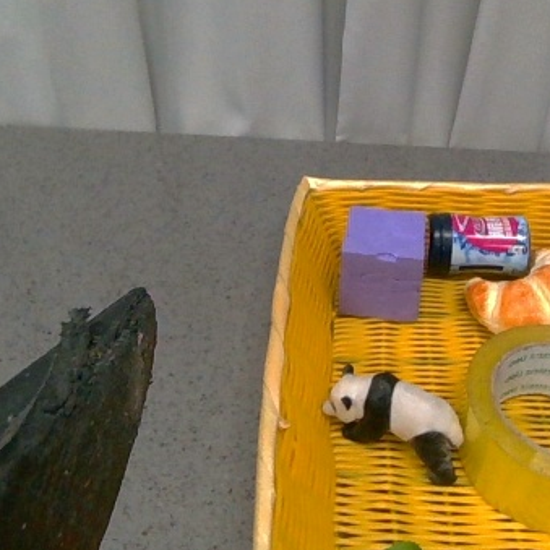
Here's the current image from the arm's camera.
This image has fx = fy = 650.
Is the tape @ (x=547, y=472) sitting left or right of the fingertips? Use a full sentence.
To line up with the tape @ (x=547, y=472), the gripper must shift right.
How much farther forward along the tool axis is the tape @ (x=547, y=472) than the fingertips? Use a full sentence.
To be level with the tape @ (x=547, y=472), the gripper must still advance 13.4 cm.
